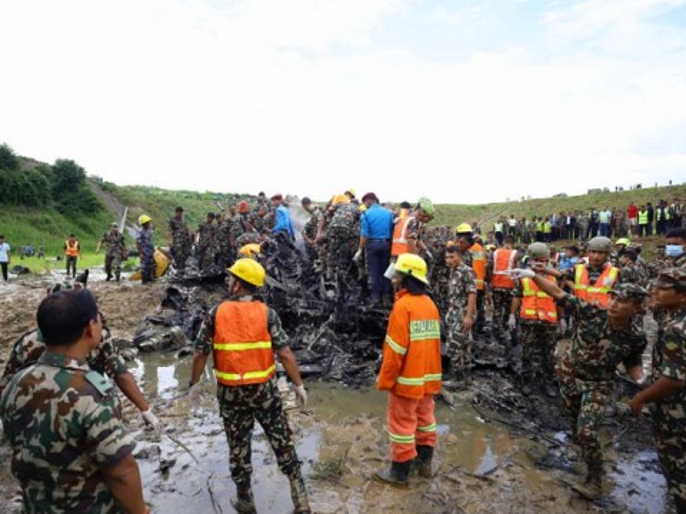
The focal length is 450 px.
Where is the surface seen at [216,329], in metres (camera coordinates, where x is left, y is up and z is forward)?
(1.00, -0.57, 3.49)

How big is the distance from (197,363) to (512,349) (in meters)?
6.42

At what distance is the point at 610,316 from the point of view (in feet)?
13.7

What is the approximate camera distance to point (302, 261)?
1080 centimetres

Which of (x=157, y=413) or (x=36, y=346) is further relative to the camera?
(x=157, y=413)

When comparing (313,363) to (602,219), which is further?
(602,219)

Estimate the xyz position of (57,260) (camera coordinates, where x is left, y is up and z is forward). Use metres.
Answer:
(15.92, -0.21, 24.34)

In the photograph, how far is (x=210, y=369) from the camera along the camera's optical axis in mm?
7540

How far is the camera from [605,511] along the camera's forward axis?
4.08 m

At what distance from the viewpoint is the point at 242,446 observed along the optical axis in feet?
12.0

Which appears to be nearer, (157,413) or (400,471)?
(400,471)

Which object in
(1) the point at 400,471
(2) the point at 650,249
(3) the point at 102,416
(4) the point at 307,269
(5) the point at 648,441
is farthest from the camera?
(2) the point at 650,249

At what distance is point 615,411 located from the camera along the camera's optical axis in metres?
6.17

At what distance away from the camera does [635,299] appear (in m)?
4.04

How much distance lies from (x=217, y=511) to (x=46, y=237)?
32.6 m

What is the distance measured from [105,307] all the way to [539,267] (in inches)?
425

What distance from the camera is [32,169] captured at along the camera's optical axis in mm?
35921

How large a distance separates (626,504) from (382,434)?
238cm

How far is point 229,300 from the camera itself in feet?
11.8

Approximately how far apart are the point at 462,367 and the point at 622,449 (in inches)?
84.5

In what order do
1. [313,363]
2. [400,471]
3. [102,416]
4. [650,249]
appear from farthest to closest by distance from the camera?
[650,249] → [313,363] → [400,471] → [102,416]

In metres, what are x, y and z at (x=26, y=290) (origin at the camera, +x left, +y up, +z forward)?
(9.97, -1.06, 13.67)

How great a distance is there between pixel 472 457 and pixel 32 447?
14.1ft
